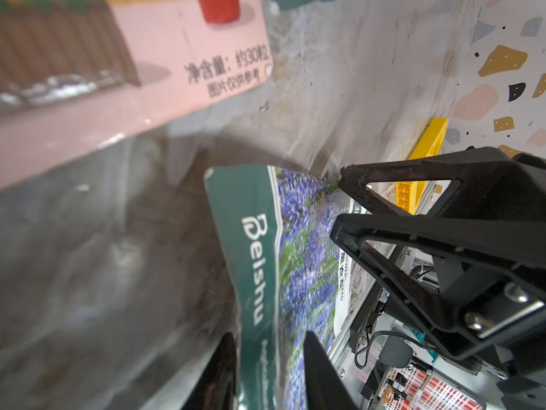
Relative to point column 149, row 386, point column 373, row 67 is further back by 5.9 cm.
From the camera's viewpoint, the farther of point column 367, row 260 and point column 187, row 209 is point column 367, row 260.
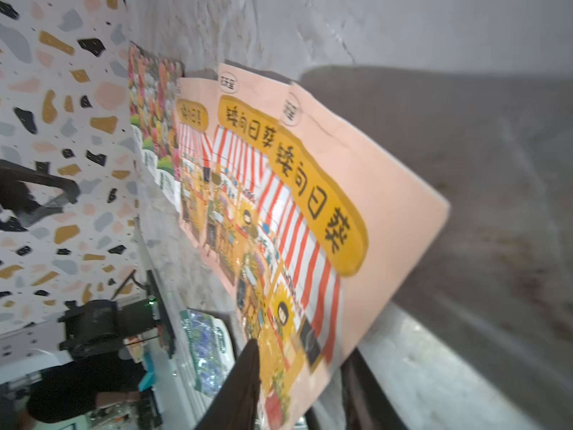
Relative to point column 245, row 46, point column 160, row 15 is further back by 14.2 cm.
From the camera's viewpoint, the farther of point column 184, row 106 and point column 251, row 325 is point column 184, row 106.
